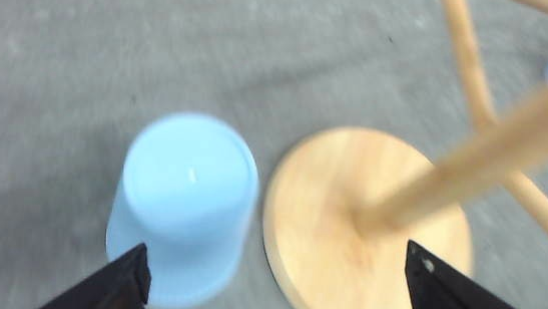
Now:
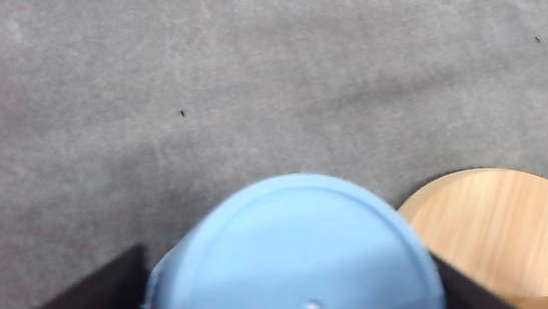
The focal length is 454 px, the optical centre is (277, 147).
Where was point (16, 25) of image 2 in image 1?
[13, 43]
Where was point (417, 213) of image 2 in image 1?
[293, 157]
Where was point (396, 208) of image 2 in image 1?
[281, 156]
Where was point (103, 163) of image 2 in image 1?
[81, 133]
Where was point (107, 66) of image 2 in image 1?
[79, 69]
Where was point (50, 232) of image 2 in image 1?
[48, 178]
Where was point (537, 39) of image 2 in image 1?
[390, 38]
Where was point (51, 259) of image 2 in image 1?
[50, 195]
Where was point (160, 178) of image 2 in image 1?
[120, 142]
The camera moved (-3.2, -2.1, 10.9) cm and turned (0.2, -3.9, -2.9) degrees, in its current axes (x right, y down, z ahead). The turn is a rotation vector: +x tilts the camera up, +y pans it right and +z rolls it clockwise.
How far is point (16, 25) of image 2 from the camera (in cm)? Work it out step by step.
Same point in image 1: (13, 43)
Lens distortion: small
Without the rotation = (13, 43) rotated by (-0.2, 3.9, 2.9) degrees = (58, 36)
Parallax in x = 58 − 16 = 42 px
Pixels from centre = 58 − 277 = -219 px
Depth = (focal length × move right − pixels from centre × move ahead) ÷ parallax = (454 × (-3.2) − (-219) × 10.9) ÷ 42 = (-1452.8 − (-2387.1)) ÷ 42 = 934.3 ÷ 42 = 22.2 cm
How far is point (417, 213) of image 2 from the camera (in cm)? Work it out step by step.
Same point in image 1: (293, 157)
Lens distortion: small
Without the rotation = (293, 157) rotated by (-0.2, 3.9, 2.9) degrees = (323, 160)
Parallax in x = 323 − 417 = -94 px
Pixels from centre = 323 − 277 = 46 px
Depth = (focal length × move right − pixels from centre × move ahead) ÷ parallax = (454 × (-3.2) − 46 × 10.9) ÷ (-94) = (-1452.8 − 501.4) ÷ (-94) = -1954.2 ÷ (-94) = 20.8 cm
